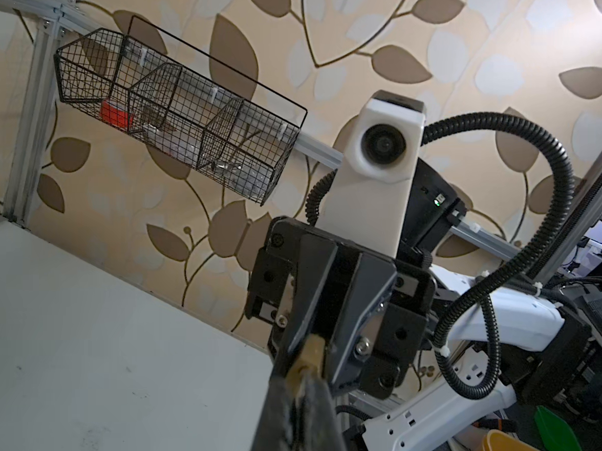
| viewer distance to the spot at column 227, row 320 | 815 mm |
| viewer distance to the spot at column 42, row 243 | 701 mm |
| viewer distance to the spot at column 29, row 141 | 691 mm |
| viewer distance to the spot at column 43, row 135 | 708 mm |
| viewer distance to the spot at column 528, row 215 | 663 mm |
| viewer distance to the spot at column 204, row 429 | 549 mm |
